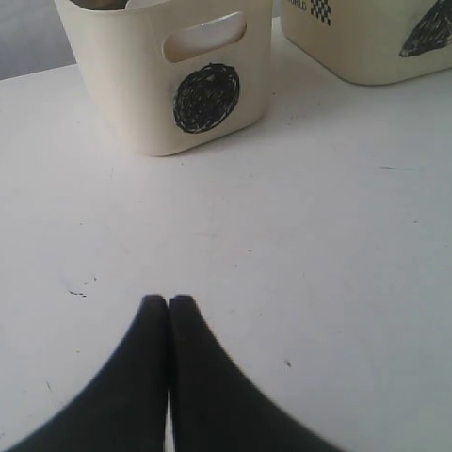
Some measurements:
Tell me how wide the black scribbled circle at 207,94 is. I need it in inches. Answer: about 3 in
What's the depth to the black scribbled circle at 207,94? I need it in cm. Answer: about 43 cm
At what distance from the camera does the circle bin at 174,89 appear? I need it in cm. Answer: about 41 cm
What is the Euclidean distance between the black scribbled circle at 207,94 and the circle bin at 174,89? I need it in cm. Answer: about 4 cm
